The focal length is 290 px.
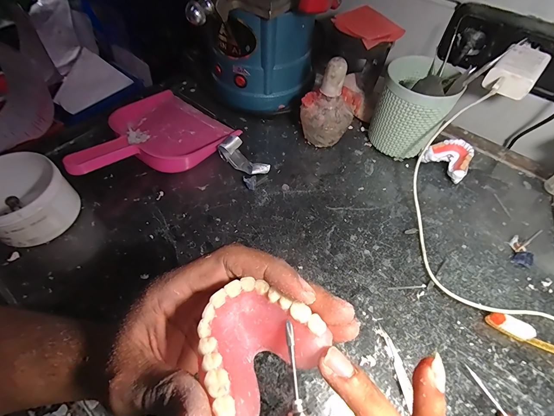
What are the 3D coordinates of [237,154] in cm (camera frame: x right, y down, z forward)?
(-5.6, -7.6, 41.1)

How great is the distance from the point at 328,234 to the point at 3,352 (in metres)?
0.302

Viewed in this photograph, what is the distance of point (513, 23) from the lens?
0.375 m

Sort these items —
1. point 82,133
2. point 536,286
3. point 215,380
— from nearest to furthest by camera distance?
point 215,380 → point 536,286 → point 82,133

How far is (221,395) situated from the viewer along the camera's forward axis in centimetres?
11.5

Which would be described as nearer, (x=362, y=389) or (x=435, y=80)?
(x=362, y=389)

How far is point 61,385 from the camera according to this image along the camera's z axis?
0.186m

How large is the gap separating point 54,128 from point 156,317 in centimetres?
45.4

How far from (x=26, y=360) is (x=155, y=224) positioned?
0.589 ft

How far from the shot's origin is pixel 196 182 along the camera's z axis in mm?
391

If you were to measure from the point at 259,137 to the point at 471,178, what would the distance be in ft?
1.040

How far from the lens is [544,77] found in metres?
0.383

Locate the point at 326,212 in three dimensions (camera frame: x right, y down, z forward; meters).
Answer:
(0.063, 0.006, 0.370)

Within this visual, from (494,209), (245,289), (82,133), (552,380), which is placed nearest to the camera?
(245,289)

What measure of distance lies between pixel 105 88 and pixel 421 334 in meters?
0.609

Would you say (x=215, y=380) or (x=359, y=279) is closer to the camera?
(x=215, y=380)

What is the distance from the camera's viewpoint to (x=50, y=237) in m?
0.331

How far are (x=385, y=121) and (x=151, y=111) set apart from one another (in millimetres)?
362

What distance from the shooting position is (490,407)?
0.255m

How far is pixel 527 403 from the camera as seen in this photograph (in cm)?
25.8

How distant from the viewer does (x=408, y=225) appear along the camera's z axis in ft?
1.196

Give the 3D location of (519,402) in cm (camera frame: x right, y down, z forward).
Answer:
(21.8, 17.5, 25.8)

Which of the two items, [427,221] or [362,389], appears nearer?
[362,389]
